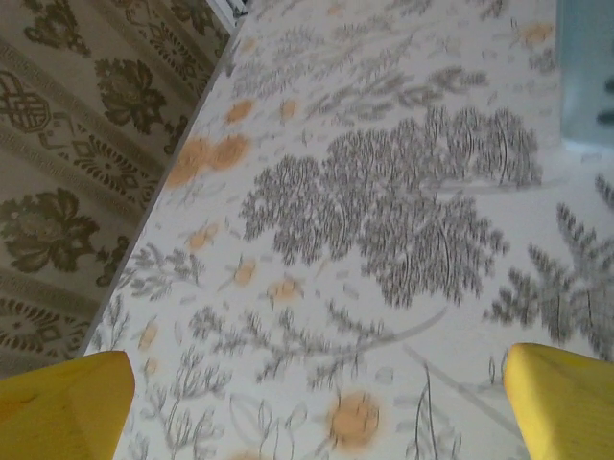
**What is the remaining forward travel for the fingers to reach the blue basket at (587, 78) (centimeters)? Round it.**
6 cm forward.

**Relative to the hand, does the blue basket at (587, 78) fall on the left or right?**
For the blue basket at (587, 78), it's right.

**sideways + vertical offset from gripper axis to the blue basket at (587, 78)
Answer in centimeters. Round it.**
Go 9 cm right and 6 cm up.

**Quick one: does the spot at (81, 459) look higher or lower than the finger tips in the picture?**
In the picture, the spot at (81, 459) appears lower than the finger tips.

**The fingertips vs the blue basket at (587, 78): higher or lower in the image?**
In the image, the fingertips appear lower than the blue basket at (587, 78).

